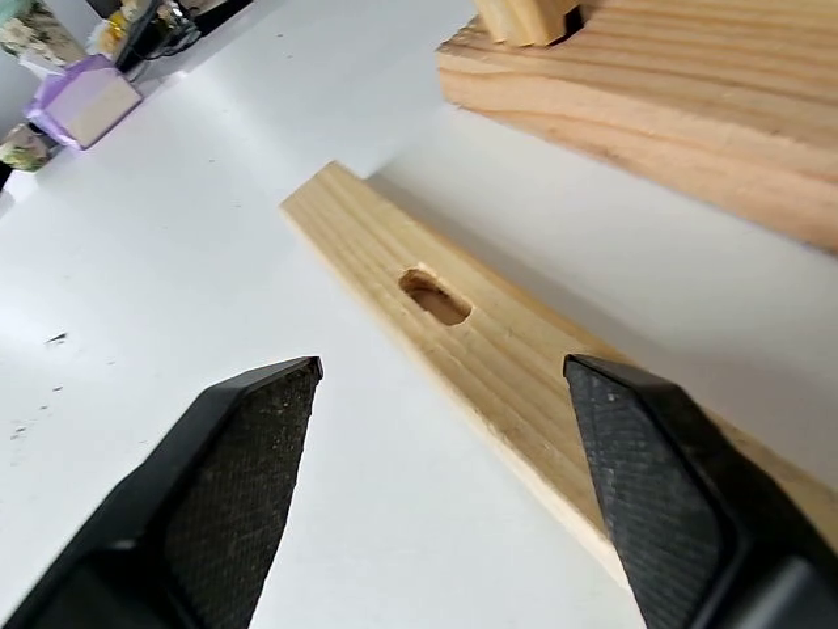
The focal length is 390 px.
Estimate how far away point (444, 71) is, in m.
0.210
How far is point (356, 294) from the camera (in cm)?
15.8
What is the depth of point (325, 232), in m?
0.186
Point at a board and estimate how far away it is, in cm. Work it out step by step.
Position in the image: (495, 346)
Opposite edges: (454, 394), (549, 309)
Apparent size = √((549 - 454)² + (394 - 309)²) = 127 px
True size ≈ 3.9 cm
Depth = focal length · true size / apparent size = 390 · 3.9 / 127 = 12.0 cm
